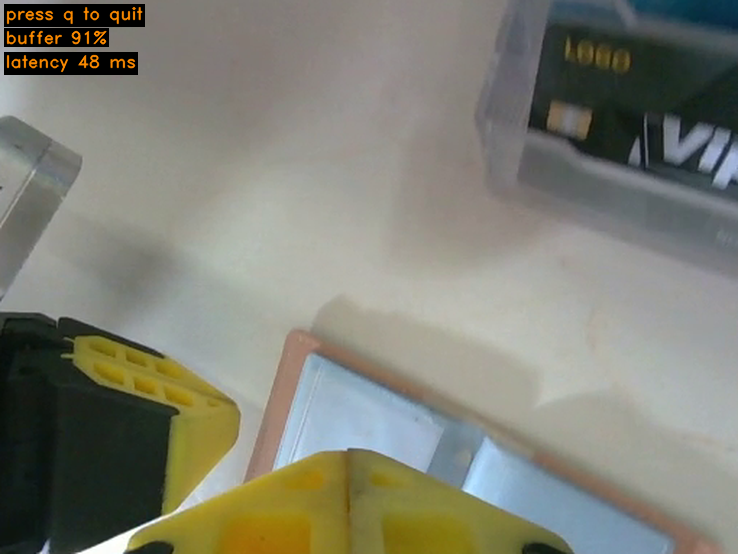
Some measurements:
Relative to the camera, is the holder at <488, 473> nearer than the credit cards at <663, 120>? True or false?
false
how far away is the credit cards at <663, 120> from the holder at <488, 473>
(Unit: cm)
12.3 cm
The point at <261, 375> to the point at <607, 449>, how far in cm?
13.5 cm
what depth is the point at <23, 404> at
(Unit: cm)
15.3 cm
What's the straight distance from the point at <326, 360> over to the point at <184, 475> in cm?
6.8 cm
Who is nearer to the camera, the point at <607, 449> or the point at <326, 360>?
the point at <607, 449>
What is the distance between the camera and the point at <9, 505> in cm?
15.7 cm
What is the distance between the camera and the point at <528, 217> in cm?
18.7 cm
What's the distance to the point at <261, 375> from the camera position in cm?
24.1 cm
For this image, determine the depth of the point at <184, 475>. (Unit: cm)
17.5 cm
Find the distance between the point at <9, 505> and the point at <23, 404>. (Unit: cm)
3.2 cm
